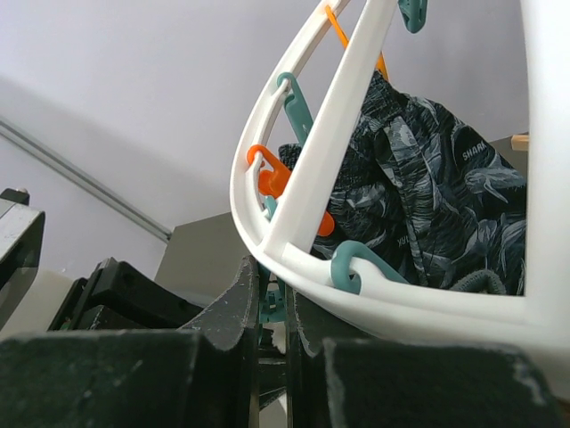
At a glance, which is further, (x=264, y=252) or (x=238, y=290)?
(x=264, y=252)

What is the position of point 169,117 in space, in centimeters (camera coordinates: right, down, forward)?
(-22.7, -19.6, 68.3)

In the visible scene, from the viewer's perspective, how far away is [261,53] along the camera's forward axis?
0.541 m

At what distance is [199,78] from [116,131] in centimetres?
26.5

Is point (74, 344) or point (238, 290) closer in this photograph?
point (74, 344)

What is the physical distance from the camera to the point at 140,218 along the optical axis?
1.004 meters

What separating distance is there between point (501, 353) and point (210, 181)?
2.732 ft

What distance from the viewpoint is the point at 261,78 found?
22.78 inches

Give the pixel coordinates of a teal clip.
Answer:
[276,303]

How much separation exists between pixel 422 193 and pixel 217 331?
9.33 inches

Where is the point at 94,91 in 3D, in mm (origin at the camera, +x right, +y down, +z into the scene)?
(-362, -239, 658)

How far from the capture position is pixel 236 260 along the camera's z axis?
80.2cm

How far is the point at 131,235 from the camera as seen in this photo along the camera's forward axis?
39.09 inches

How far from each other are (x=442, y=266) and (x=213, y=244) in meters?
0.669

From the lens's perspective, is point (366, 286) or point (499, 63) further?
point (499, 63)

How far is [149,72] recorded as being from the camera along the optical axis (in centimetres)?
60.4

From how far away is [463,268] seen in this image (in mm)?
301

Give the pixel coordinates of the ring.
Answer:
[356, 299]

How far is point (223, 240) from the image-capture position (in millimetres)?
874
